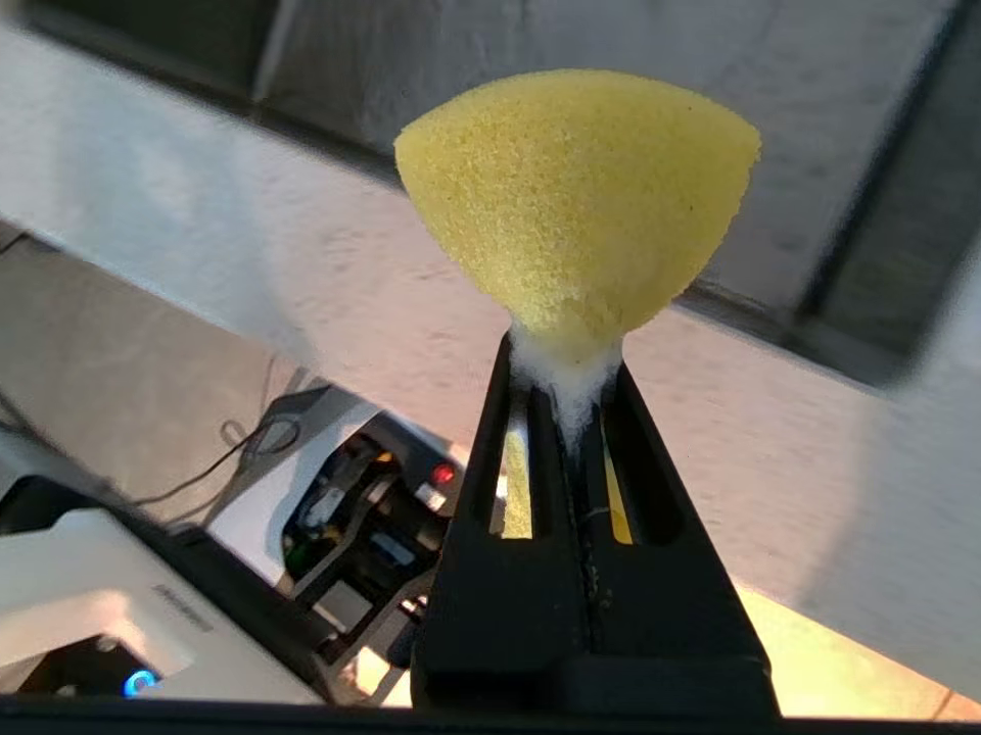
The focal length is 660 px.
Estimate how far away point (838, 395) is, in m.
0.278
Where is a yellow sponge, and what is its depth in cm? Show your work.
Position in the image: (575, 169)
Endpoints: (501, 80), (686, 285)
Apparent span = √((686 − 501)² + (285 − 80)²) = 276 px
Actual span ≈ 4.3 cm
Distance = focal length × actual span / apparent span = 660 × 4.3 / 276 = 10.3 cm
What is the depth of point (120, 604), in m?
0.361
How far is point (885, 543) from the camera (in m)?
0.279
